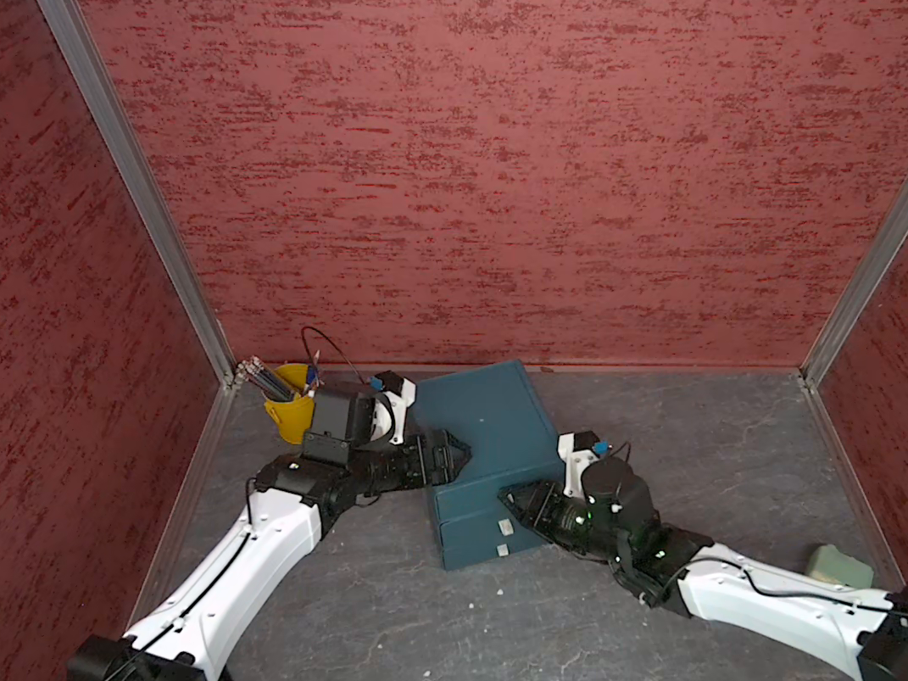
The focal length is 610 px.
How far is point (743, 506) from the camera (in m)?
1.040
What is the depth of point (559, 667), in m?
0.867
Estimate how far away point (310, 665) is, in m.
0.864
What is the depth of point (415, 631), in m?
0.900
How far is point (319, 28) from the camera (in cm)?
79.1
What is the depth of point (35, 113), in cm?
74.9
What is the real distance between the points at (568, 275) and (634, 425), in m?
0.304
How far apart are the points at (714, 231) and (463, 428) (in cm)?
55.4
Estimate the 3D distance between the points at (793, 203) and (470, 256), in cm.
53.7
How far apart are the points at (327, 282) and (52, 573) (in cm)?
61.6
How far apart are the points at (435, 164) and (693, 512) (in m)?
0.695
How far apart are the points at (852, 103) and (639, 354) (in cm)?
53.7
